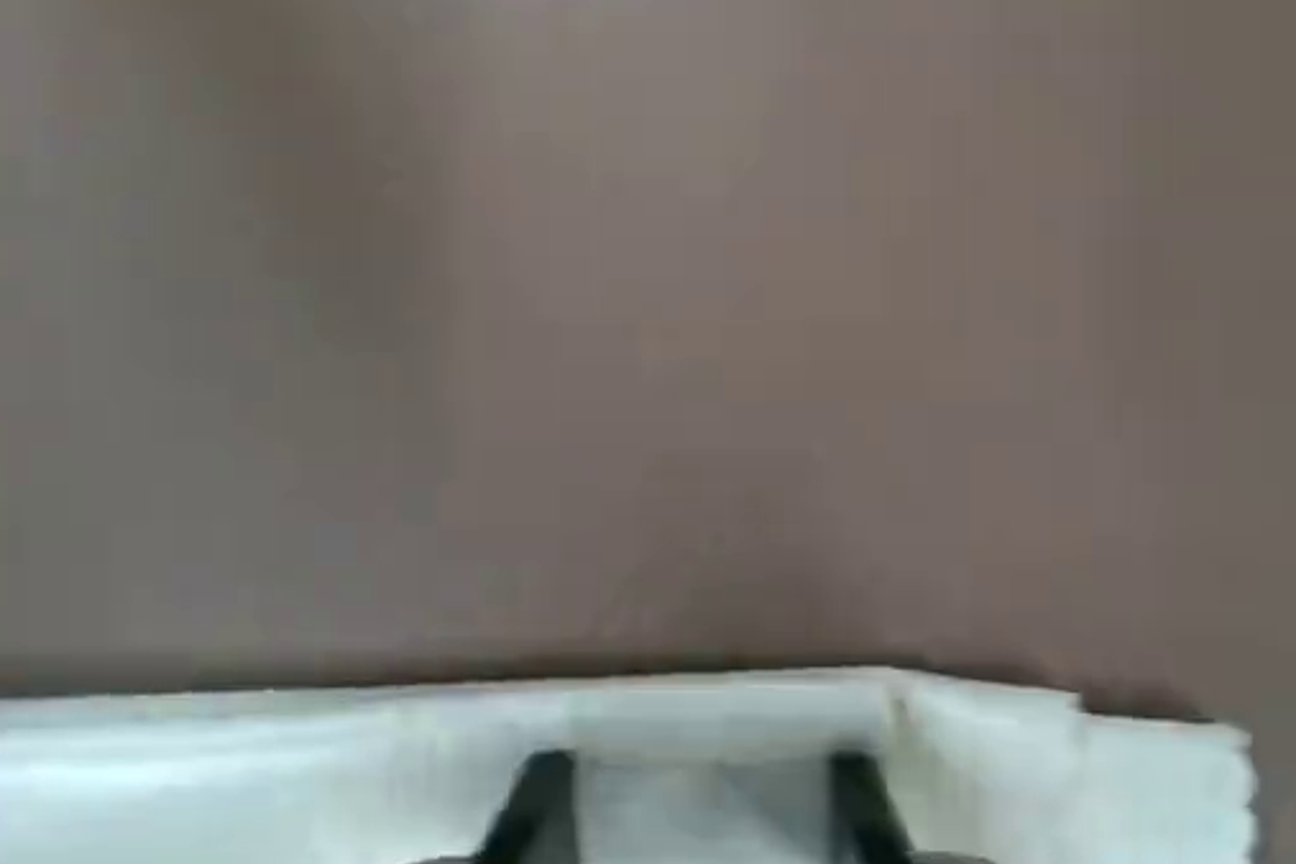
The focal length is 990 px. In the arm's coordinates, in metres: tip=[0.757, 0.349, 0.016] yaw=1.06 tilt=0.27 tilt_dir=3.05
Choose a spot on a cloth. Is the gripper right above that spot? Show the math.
Cloth: at (108, 819)
Where the gripper would land: (719, 785)
Gap right in the image ~ -0.102 m
Gap up in the image ~ -0.007 m
Image right, in the arm's axes = (cos(yaw), sin(yaw)) = (cos(1.06), sin(1.06)) = (0.489, 0.872)
Image up, in the arm's axes = (-sin(yaw), cos(yaw)) = (-0.872, 0.489)
Move = gap right * image right + gap up * image up = -0.102 * (0.489, 0.872) + (-0.007) * (-0.872, 0.489) = (-0.044, -0.092) m
New position = tip + move = (0.757, 0.349) + (-0.044, -0.092) = (0.713, 0.257) m
Distance to move = sqrt((-0.044)**2 + (-0.092)**2) = 0.102 m
Lined up (within 0.02 m)? 0.102 >= 0.02, so no
